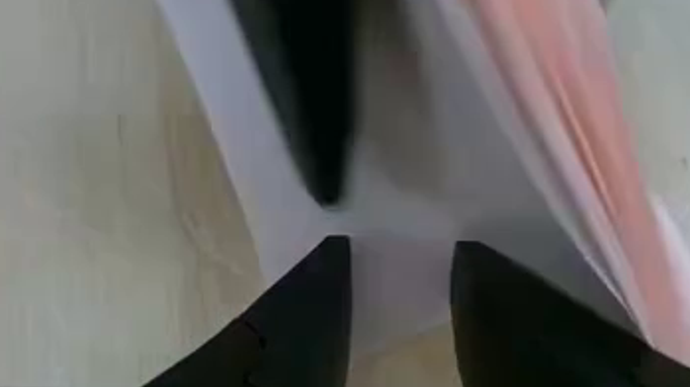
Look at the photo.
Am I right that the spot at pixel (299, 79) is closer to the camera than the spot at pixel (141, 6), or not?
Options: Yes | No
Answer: Yes
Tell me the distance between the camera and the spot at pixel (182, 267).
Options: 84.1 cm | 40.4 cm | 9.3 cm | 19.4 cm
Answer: 9.3 cm
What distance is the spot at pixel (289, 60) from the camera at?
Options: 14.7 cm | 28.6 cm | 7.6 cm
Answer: 7.6 cm
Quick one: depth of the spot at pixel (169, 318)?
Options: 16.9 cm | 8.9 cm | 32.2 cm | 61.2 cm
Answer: 8.9 cm
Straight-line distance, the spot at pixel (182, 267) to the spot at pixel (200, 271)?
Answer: 0.3 cm
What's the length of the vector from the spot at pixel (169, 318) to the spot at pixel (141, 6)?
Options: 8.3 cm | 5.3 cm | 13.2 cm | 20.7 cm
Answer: 5.3 cm
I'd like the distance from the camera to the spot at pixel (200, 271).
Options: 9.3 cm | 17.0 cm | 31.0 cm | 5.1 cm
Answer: 9.3 cm
